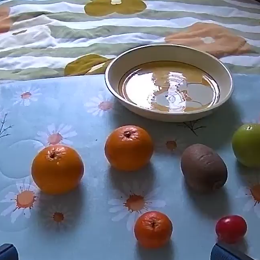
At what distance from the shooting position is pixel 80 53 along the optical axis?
3.148 feet

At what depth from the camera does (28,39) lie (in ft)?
3.479

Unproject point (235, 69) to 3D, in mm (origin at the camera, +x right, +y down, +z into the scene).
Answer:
(317, -190, 853)

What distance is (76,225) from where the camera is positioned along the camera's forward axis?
313 mm

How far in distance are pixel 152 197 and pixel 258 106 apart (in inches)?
9.67

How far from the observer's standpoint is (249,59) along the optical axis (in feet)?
2.936

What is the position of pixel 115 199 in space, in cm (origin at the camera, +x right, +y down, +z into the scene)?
(-1.7, 8.0, 33.7)

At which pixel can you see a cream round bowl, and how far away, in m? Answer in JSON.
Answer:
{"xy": [169, 83], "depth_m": 0.487}

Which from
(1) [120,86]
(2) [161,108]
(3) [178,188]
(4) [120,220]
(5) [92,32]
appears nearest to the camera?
(4) [120,220]

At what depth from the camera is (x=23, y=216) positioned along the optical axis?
1.058ft

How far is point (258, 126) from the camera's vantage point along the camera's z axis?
349mm

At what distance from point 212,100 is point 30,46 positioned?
0.791m

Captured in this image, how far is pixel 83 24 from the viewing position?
3.630ft

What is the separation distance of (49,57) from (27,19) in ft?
1.196

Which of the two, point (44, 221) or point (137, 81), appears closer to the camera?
point (44, 221)

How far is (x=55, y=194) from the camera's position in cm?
34.4

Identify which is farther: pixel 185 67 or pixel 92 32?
pixel 92 32

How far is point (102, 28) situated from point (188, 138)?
78.9cm
